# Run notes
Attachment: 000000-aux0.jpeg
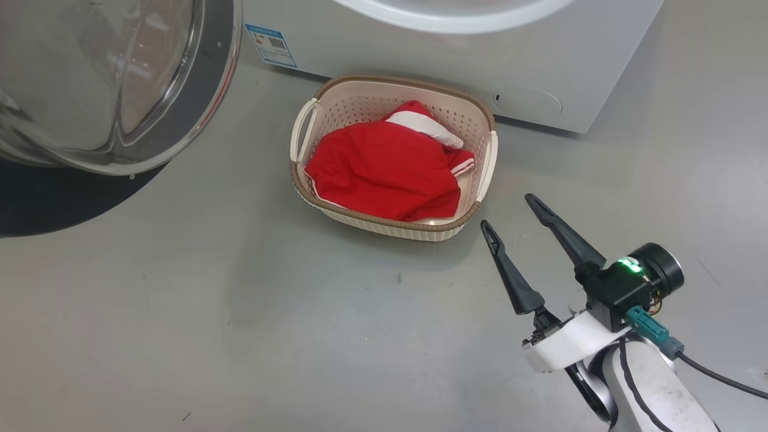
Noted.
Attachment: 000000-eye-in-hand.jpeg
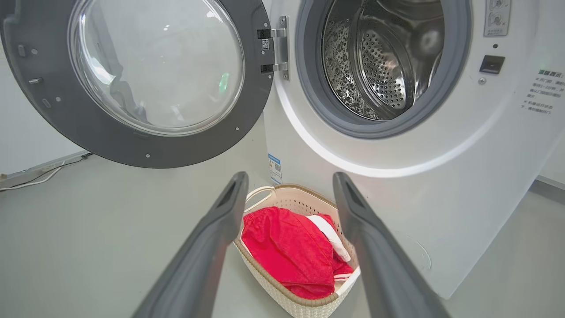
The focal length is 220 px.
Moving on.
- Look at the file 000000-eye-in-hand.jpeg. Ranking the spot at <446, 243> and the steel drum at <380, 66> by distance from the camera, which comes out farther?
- the steel drum at <380, 66>
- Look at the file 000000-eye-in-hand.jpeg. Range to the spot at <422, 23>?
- around 56 cm
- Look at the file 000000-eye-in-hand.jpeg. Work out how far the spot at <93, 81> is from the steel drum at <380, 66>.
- around 74 cm
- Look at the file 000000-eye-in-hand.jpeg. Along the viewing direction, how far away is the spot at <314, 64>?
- around 49 cm
